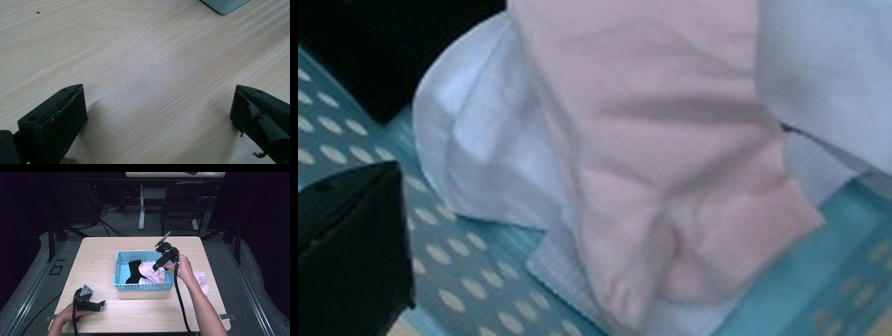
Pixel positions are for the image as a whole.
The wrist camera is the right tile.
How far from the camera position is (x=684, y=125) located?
0.176 metres

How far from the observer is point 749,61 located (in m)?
0.171

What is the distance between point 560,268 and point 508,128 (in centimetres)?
5.4

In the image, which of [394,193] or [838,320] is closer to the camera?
[394,193]

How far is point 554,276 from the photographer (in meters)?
0.228

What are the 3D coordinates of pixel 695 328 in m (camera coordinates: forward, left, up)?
(0.222, -0.036, -0.057)

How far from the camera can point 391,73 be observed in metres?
0.241

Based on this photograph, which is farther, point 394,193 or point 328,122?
point 328,122

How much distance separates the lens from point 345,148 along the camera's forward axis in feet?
0.677

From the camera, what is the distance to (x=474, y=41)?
23.5 centimetres

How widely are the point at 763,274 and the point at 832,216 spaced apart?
33mm

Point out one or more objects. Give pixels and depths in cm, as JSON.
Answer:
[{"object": "white cloth", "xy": [890, 44], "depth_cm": 19.8}, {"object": "pink sock", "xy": [649, 59], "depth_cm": 17.5}]

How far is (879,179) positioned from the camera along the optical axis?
205 millimetres

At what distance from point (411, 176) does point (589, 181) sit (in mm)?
74

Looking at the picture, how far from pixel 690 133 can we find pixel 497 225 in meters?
0.093

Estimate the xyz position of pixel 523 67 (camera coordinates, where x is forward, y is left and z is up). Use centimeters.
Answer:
(23.1, 2.6, 3.7)

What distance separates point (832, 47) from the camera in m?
0.198

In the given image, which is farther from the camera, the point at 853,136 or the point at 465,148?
the point at 465,148
